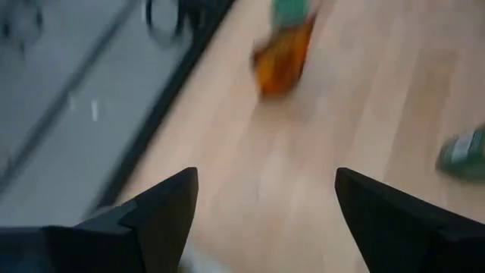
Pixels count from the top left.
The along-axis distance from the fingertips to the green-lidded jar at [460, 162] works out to 147mm.
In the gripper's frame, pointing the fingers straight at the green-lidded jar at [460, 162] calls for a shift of 227mm right and 60mm down.
